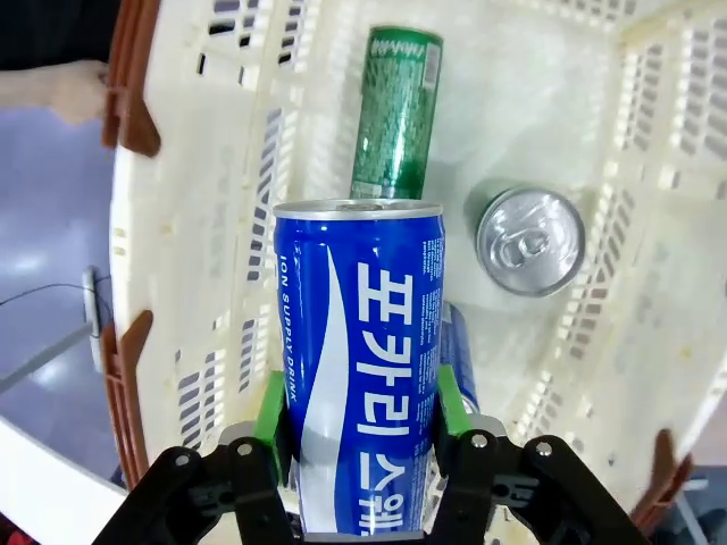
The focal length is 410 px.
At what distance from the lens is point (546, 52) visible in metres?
0.254

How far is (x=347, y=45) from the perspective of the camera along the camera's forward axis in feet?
0.915

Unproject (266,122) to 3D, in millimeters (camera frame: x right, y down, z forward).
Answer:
(-60, -97, 238)

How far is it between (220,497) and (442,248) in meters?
0.091

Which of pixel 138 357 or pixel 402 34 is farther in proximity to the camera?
pixel 402 34

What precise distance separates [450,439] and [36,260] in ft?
6.908

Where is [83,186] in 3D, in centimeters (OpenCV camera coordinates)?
(-111.3, -37.0, 135.4)

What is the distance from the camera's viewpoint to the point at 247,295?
0.281 m

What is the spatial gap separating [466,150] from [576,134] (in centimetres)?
8.8

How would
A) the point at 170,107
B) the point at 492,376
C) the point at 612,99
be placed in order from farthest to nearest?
the point at 492,376 > the point at 612,99 > the point at 170,107

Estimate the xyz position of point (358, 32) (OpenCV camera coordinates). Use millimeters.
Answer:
(-3, -187, 274)

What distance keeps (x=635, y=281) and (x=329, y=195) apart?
0.225 metres

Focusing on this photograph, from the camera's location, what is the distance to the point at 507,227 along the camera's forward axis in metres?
0.175

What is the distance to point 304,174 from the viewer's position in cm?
31.4

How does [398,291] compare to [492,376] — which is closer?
[398,291]

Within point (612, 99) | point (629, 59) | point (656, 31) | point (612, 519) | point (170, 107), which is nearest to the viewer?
point (612, 519)

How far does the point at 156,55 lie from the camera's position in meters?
0.119

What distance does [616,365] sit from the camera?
0.660 ft

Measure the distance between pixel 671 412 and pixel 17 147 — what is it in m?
2.241

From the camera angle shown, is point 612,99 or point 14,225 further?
point 14,225

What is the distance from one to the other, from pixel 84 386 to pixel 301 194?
201.3 cm

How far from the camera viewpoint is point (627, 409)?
6.93 inches

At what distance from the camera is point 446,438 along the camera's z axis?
0.111 meters
